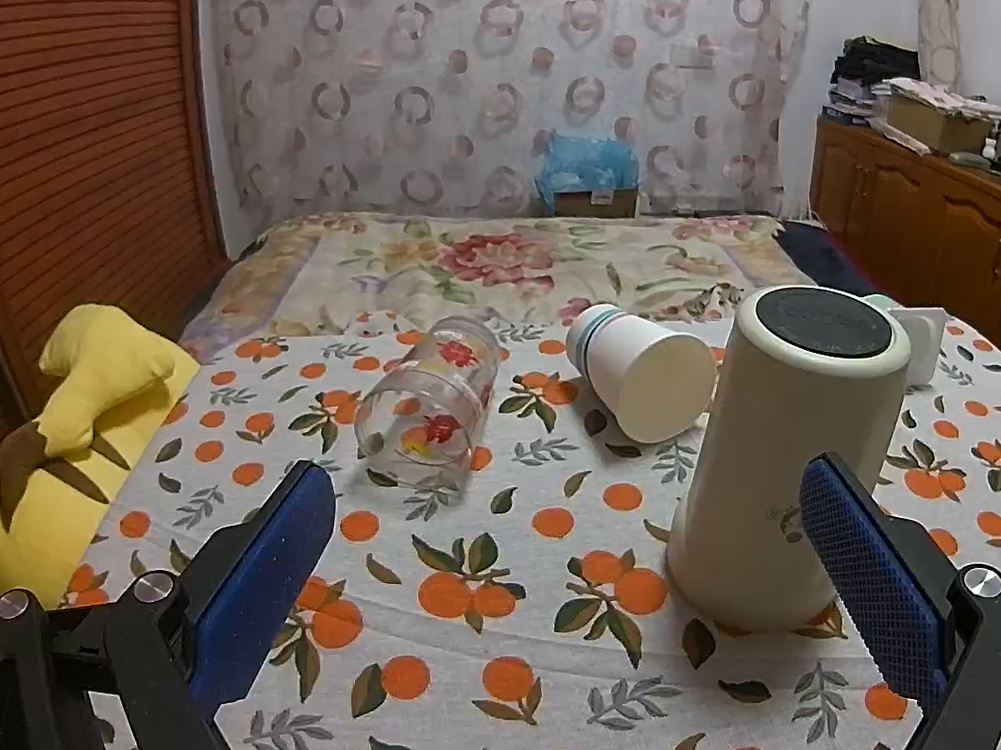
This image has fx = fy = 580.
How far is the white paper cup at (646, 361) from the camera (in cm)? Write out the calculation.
Physical size ≈ 6.3 cm
Edges: (597, 397), (687, 333)
Size in the image = sqrt((687 - 597)^2 + (397 - 333)^2) = 110 px
Distance from the camera = focal length * physical size / size in the image = 580 * 6.3 / 110 = 33.2 cm
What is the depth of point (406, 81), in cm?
198.6
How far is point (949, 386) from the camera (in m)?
0.38
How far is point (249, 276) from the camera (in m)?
1.05
